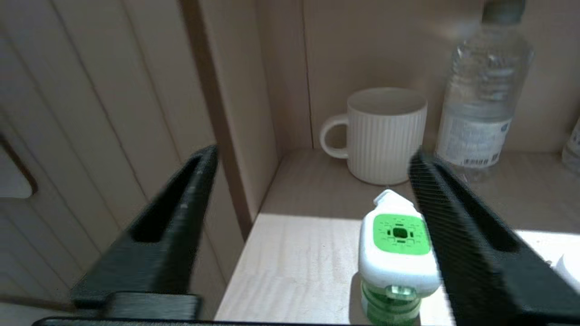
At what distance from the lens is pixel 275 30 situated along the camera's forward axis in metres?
0.373

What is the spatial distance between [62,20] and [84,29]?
0.127 ft

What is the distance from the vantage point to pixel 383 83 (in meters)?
0.384

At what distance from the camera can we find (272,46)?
0.386 m

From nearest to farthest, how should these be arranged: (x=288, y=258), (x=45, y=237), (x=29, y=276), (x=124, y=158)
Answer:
(x=288, y=258), (x=124, y=158), (x=45, y=237), (x=29, y=276)

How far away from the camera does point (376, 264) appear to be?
0.592 feet

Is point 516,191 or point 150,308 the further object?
point 516,191

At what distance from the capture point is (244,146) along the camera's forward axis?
0.303m

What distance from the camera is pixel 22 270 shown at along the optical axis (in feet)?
3.582

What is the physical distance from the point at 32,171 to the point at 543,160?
3.368 ft

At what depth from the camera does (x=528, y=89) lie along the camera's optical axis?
13.72 inches

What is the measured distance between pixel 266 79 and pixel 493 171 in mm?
299

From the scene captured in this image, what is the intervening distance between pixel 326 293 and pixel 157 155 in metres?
0.479

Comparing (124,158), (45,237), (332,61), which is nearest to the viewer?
(332,61)

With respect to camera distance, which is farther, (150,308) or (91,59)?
(91,59)

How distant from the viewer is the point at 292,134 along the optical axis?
0.454 m

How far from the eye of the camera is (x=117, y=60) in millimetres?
493

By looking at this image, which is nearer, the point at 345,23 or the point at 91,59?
the point at 345,23

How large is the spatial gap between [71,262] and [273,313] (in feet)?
3.368

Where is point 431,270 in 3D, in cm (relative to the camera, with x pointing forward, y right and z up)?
(17.4, 8.4, -6.1)

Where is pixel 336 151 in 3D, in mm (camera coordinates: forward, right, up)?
(384, 61, 20)

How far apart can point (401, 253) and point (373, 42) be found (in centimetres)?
27.3

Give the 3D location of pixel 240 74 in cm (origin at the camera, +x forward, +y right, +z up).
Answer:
(29.4, -4.9, 9.2)
